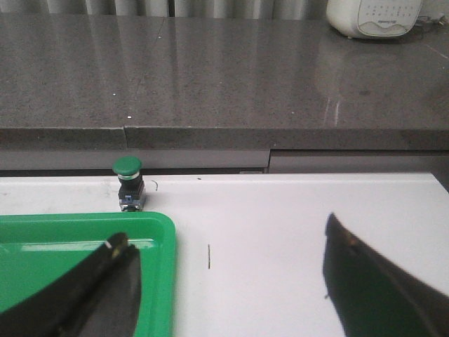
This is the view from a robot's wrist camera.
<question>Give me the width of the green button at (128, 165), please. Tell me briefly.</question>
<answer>The green button at (128, 165) is approximately 3.7 centimeters in width.</answer>
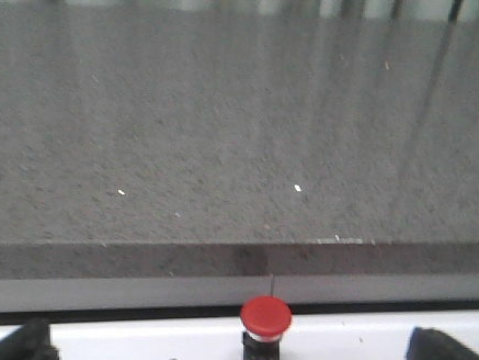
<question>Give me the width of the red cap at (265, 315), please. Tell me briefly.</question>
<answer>The red cap at (265, 315) is approximately 3.8 centimeters in width.</answer>
